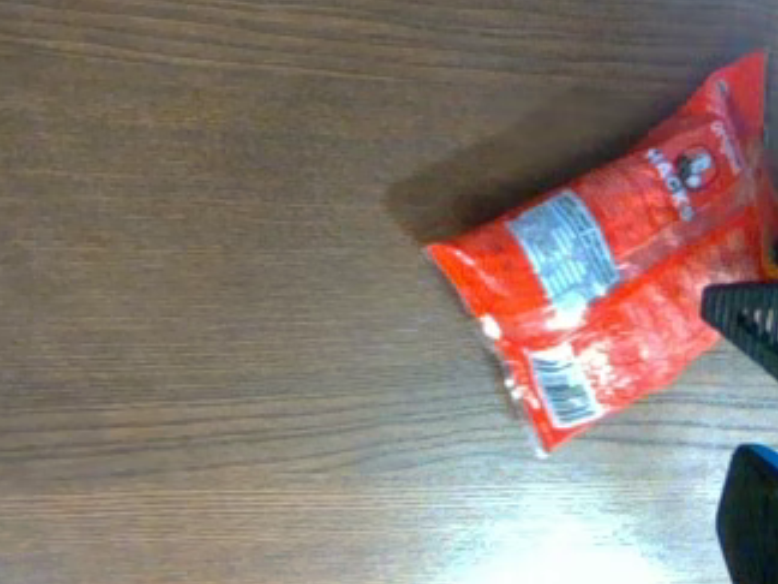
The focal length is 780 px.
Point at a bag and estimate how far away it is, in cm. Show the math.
Position in the image: (577, 275)
Edge pixels: (602, 169), (710, 346)
Size in the image = sqrt((710 - 602)**2 + (346 - 169)**2) = 207 px
Real size ~ 9.0 cm
Depth = focal length * real size / size in the image = 780 * 9.0 / 207 = 33.9 cm
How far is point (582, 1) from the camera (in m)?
0.335
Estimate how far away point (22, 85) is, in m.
0.299
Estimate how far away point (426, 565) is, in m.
0.355
